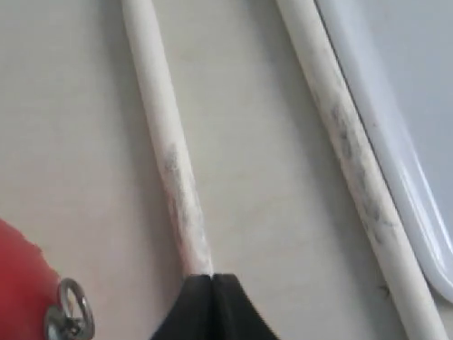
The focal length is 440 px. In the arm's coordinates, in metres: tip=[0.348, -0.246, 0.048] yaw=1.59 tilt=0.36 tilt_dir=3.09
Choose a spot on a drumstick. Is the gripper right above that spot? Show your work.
Drumstick: pixel (422, 324)
Spot straight below the gripper: (206, 265)
Offset right in the picture ≈ 0.088 m
Offset up in the picture ≈ -0.023 m
Picture right, in the arm's axes = (cos(yaw), sin(yaw)) = (cos(1.59), sin(1.59)) = (-0.019, 1.000)
Picture up, in the arm's axes = (-sin(yaw), cos(yaw)) = (-1.000, -0.019)
Move = offset right · picture right + offset up · picture up = 0.088 · (-0.019, 1.000) + (-0.023) · (-1.000, -0.019) = (0.021, 0.088) m
Goal = tip + move = (0.348, -0.246) + (0.021, 0.088) = (0.369, -0.158) m
Distance to move = √(0.021² + 0.088²) = 0.090 m
Lined up (within 0.02 m)? 0.090 ≥ 0.02, so no
